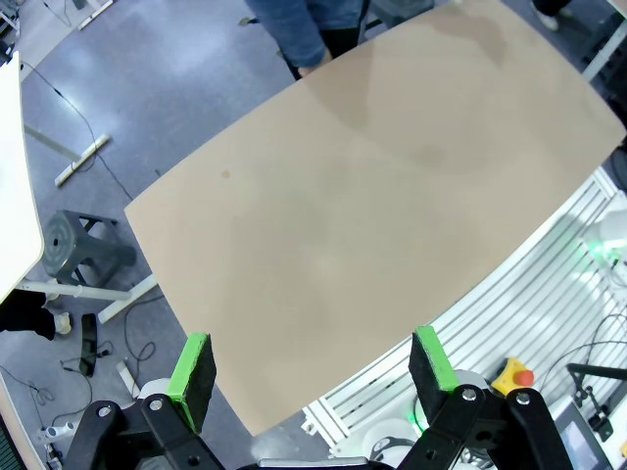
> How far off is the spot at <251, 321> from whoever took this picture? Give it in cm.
68.8 centimetres
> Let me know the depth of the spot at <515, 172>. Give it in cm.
67.6 centimetres
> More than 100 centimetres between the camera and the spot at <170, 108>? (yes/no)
Yes
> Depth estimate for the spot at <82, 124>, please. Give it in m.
1.989 metres
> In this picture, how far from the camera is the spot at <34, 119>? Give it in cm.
211.1 centimetres
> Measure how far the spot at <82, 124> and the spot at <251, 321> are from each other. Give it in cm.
217.1 centimetres
